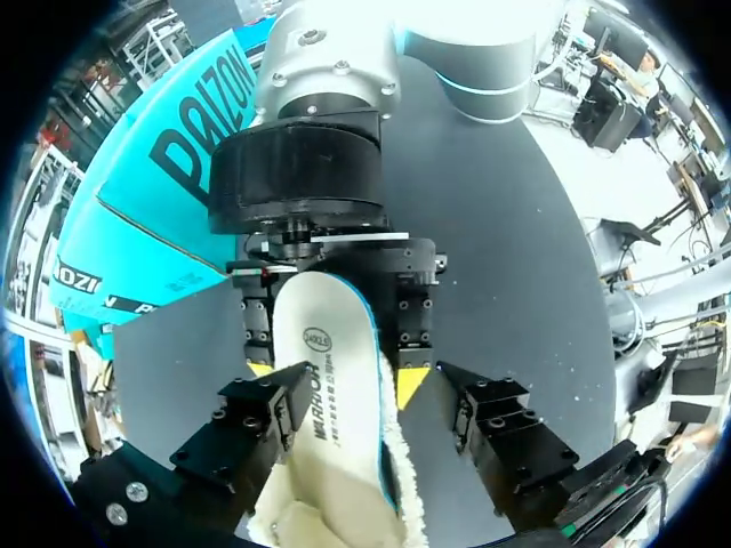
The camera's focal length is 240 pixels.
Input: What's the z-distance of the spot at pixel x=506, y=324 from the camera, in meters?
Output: Approx. 0.166 m.
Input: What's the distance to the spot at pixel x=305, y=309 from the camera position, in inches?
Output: Approx. 5.1 in.
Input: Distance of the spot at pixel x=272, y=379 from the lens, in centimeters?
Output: Approx. 8.4 cm.
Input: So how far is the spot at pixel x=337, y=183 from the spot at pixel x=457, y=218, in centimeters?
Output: Approx. 14.3 cm.
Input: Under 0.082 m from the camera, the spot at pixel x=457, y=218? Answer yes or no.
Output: No.
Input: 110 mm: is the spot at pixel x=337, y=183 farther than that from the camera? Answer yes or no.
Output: No.
